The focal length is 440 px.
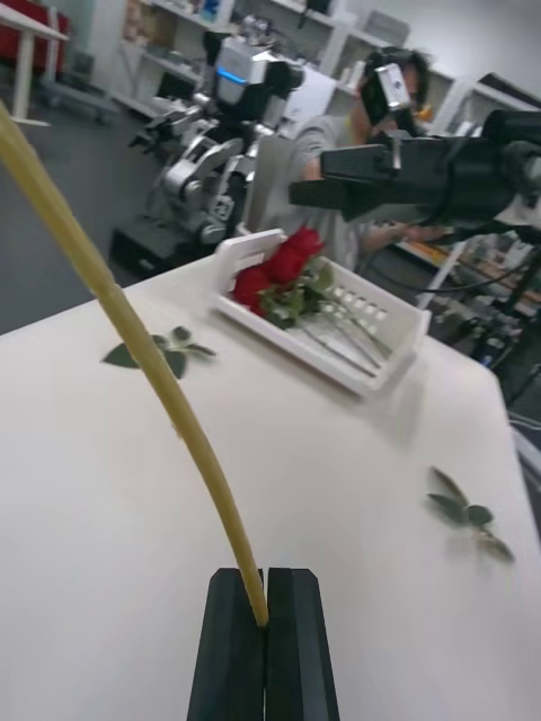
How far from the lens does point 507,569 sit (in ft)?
1.746

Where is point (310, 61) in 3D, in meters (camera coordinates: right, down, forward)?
(0.451, -3.189, 4.650)

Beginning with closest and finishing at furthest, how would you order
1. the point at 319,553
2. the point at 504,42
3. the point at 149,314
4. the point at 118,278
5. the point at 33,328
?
the point at 319,553, the point at 33,328, the point at 149,314, the point at 118,278, the point at 504,42

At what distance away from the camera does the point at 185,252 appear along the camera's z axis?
2.469 meters

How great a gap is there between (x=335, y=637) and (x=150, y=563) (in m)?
0.171

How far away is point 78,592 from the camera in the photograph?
0.329 meters

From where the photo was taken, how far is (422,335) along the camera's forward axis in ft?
2.480

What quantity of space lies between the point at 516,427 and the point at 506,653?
261.8 cm

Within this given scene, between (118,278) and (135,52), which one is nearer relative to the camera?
(118,278)

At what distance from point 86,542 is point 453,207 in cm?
43.1

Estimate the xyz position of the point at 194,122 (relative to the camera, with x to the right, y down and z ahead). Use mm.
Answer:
(-382, -1241, 2279)

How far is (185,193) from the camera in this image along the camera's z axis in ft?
7.271

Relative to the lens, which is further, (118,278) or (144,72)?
(144,72)

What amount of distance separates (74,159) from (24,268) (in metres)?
2.071

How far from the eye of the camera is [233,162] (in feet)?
7.327

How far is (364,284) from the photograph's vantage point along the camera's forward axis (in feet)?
2.947

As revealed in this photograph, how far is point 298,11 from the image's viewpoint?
4.498 metres
